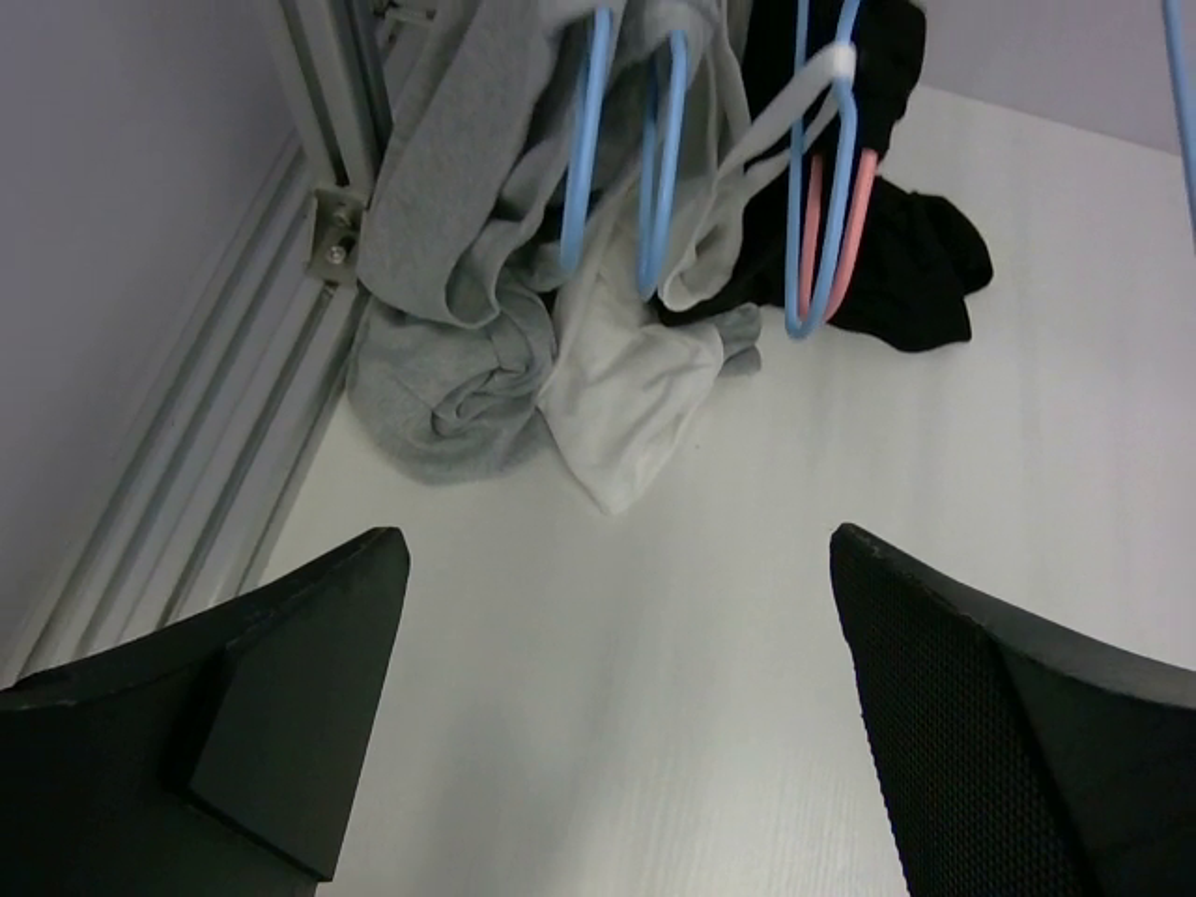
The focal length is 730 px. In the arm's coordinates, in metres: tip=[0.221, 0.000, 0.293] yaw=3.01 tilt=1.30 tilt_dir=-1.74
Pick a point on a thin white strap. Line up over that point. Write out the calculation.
Thin white strap: at (785, 113)
Spot straight below the gripper: (547, 692)
Error right in the image ~ 0.048 m
Error up in the image ~ 0.124 m
Image right, in the arm's axes = (cos(yaw), sin(yaw)) = (cos(3.01), sin(3.01)) = (-0.991, 0.131)
Image up, in the arm's axes = (-sin(yaw), cos(yaw)) = (-0.131, -0.991)
Move = error right * image right + error up * image up = 0.048 * (-0.991, 0.131) + 0.124 * (-0.131, -0.991) = (-0.064, -0.117) m
Goal = tip + move = (0.221, 0.000) + (-0.064, -0.117) = (0.157, -0.117) m
Length of the move = sqrt((-0.064)**2 + (-0.117)**2) = 0.133 m
Lined up to begin with (within 0.02 m)? 0.133 >= 0.02, so no
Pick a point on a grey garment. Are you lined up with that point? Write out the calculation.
Grey garment: at (458, 281)
Spot straight below the gripper: (547, 692)
Error right in the image ~ -0.058 m
Error up in the image ~ 0.188 m
Image right, in the arm's axes = (cos(yaw), sin(yaw)) = (cos(3.01), sin(3.01)) = (-0.991, 0.131)
Image up, in the arm's axes = (-sin(yaw), cos(yaw)) = (-0.131, -0.991)
Move = error right * image right + error up * image up = -0.058 * (-0.991, 0.131) + 0.188 * (-0.131, -0.991) = (0.033, -0.194) m
Goal = tip + move = (0.221, 0.000) + (0.033, -0.194) = (0.254, -0.194) m
Length of the move = sqrt(0.033**2 + (-0.194)**2) = 0.197 m
Lined up (within 0.02 m)? 0.197 >= 0.02, so no
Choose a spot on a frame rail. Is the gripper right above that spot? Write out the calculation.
Frame rail: at (225, 430)
Spot straight below the gripper: (547, 692)
Error right in the image ~ -0.187 m
Error up in the image ~ 0.132 m
Image right, in the arm's axes = (cos(yaw), sin(yaw)) = (cos(3.01), sin(3.01)) = (-0.991, 0.131)
Image up, in the arm's axes = (-sin(yaw), cos(yaw)) = (-0.131, -0.991)
Move = error right * image right + error up * image up = -0.187 * (-0.991, 0.131) + 0.132 * (-0.131, -0.991) = (0.168, -0.155) m
Goal = tip + move = (0.221, 0.000) + (0.168, -0.155) = (0.389, -0.155) m
Length of the move = sqrt(0.168**2 + (-0.155)**2) = 0.229 m
Lined up (within 0.02 m)? 0.229 >= 0.02, so no
